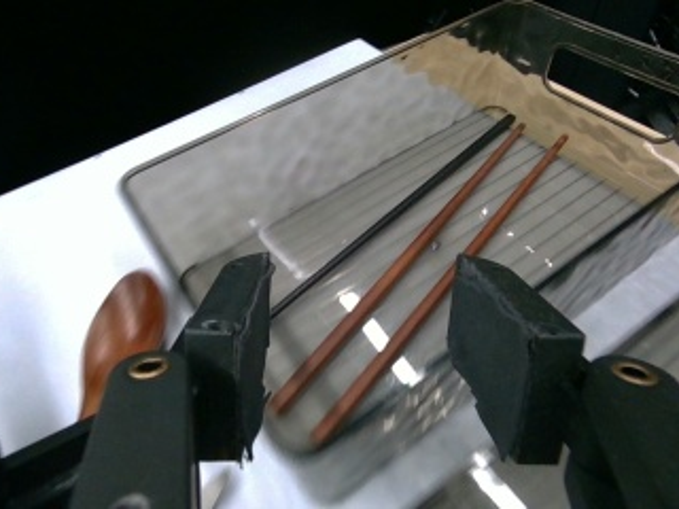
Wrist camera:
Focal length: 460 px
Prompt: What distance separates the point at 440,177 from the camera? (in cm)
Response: roughly 29.2 cm

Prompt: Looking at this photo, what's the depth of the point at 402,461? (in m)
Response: roughly 0.194 m

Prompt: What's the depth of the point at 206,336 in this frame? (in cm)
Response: roughly 6.9 cm

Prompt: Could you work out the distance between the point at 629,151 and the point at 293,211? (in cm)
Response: roughly 20.0 cm

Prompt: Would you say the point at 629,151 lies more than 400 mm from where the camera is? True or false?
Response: false

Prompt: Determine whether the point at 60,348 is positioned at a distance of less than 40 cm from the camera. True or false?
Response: true

